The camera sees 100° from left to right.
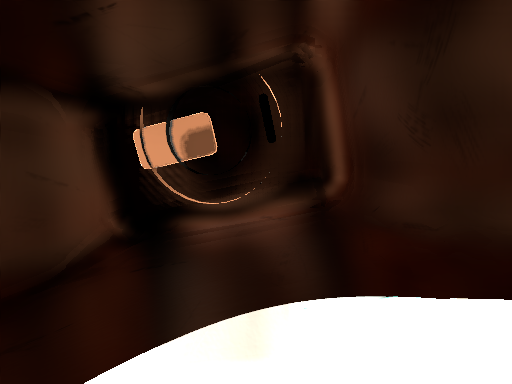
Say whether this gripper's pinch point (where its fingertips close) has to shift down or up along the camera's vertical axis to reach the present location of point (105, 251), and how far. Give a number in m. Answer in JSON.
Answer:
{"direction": "down", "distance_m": 0.025}

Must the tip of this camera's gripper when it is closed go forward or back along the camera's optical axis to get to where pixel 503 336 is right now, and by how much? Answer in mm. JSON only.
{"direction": "forward", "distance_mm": 55}

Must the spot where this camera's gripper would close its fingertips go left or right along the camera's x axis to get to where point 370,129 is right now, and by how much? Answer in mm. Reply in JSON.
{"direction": "right", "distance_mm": 20}

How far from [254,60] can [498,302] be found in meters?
0.322

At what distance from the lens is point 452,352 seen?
4.4 cm

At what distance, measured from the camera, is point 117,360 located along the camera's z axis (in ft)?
0.047

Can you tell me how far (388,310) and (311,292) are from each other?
0.049 metres

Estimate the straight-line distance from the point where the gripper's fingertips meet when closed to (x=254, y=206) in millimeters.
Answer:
100

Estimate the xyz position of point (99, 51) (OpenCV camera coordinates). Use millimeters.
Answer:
(-29, -26, 40)

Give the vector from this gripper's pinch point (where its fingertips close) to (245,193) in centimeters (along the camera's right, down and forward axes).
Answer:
(-0.4, 1.1, -9.6)

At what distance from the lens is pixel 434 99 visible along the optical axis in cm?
2.2

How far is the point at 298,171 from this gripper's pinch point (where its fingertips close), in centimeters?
9.9

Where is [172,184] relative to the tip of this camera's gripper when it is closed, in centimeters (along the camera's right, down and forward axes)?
(-2.6, 0.8, -9.4)

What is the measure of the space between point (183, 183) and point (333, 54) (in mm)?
51

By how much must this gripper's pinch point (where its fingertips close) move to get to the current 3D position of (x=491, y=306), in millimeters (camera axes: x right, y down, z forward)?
(234, 124, 54)

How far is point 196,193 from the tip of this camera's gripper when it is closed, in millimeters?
97

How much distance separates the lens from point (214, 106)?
0.060m

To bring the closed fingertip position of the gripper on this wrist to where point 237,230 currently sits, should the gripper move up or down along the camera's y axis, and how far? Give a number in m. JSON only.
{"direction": "down", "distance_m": 0.019}

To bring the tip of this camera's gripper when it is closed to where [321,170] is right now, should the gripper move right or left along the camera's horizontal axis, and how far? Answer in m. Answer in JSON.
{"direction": "right", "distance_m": 0.018}

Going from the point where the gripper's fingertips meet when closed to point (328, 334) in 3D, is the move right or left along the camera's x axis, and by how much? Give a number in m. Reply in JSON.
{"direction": "right", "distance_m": 0.017}
